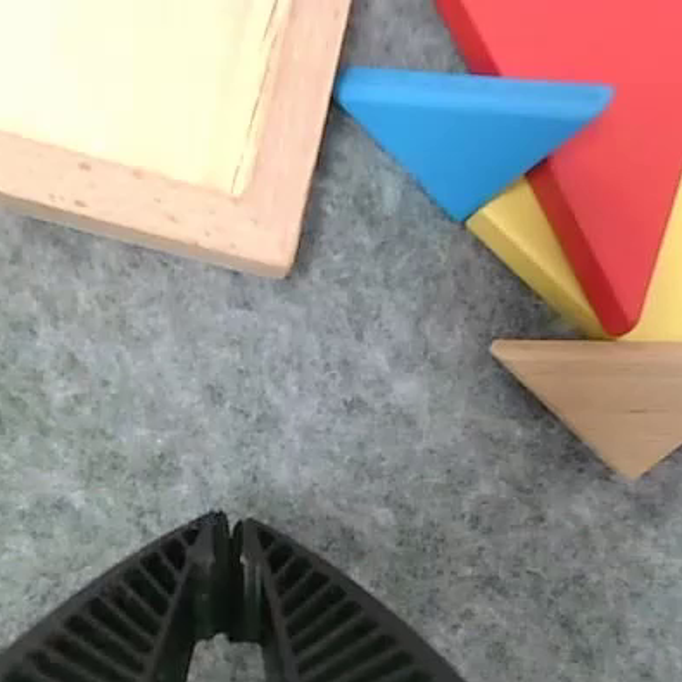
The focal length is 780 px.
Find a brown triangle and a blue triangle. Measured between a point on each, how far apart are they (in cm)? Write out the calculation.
Brown triangle: at (634, 397), depth ≈ 13.6 cm
Blue triangle: at (468, 133), depth ≈ 12.9 cm
Gap in the image plane ≈ 5.3 cm
Depth gap = 13.6 − 12.9 = 0.7 cm
Distance = √(gap in the image plane² + depth gap²) = √(5.3² + 0.7²) = 5.3 cm
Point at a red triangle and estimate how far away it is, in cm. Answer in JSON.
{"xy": [606, 189], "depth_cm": 13.2}
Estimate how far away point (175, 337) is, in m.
0.136
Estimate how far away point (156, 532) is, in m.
0.134
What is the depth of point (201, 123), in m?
0.132
